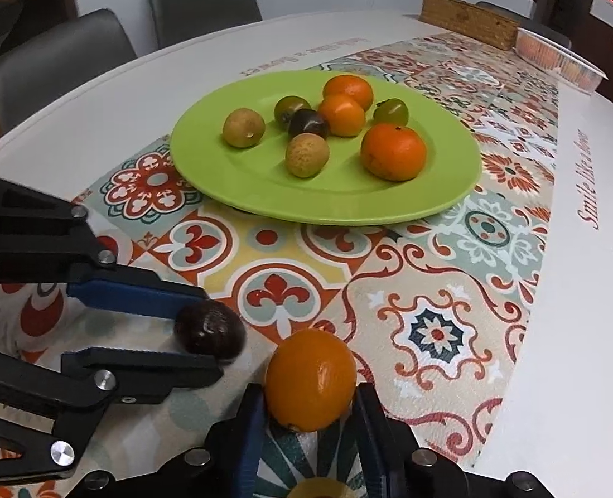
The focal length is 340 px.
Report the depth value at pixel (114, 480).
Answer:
63 mm
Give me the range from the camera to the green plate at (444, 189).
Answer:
187 mm
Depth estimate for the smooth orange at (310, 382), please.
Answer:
106 mm
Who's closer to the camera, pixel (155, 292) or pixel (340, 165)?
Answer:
pixel (155, 292)
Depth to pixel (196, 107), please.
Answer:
252 mm
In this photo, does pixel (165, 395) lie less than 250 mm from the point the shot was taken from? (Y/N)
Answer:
Y
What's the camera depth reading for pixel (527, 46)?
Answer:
621 mm
